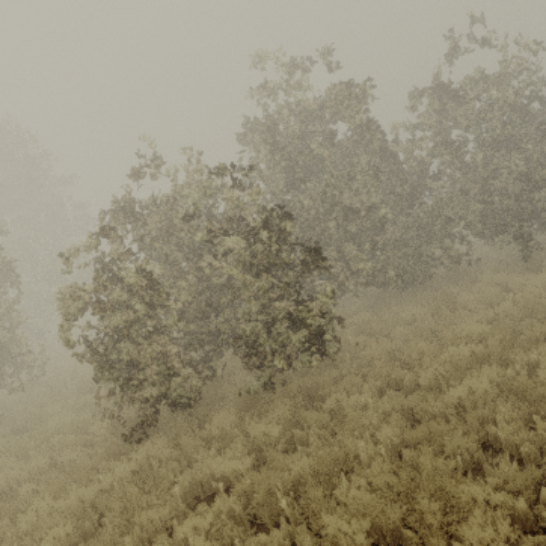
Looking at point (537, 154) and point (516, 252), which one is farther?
point (516, 252)

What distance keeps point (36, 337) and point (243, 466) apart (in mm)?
21387

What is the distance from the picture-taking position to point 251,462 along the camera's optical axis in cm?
663

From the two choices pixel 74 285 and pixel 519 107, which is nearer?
pixel 74 285

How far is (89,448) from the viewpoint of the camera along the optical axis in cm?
891

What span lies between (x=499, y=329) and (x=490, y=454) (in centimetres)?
313

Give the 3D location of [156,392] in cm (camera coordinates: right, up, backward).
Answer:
(-204, -208, -816)

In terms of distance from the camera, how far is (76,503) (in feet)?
21.3

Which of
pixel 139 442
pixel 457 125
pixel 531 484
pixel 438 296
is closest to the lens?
pixel 531 484

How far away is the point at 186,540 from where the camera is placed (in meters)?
5.50

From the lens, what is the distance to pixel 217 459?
695 cm

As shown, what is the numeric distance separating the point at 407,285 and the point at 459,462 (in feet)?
33.7

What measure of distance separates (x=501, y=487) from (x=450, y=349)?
3.14 metres

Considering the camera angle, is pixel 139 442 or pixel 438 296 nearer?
pixel 139 442

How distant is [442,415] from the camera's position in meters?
6.97

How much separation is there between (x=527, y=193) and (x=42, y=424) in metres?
14.6

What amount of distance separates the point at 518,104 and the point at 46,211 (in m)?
29.9

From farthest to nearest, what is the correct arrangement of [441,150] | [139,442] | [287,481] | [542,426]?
[441,150] > [139,442] > [287,481] > [542,426]

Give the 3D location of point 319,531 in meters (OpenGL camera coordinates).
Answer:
(0.49, -2.84, -5.27)

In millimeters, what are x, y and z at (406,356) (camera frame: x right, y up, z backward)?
(2471, -1589, -9272)

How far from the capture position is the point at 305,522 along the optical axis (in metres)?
5.17

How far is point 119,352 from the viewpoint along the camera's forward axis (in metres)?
8.63

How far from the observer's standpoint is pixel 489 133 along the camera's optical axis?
13.8 metres
